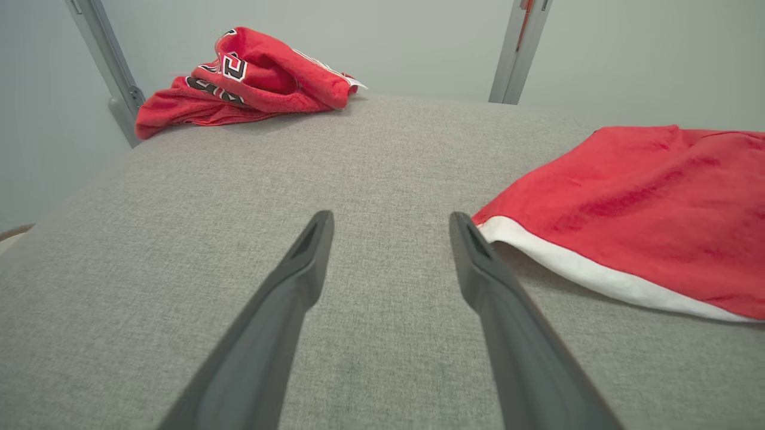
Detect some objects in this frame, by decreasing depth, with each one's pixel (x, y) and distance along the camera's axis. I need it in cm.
- red and white cloth: [253, 76]; 29.4 cm
- red and white cloth: [671, 218]; 18.8 cm

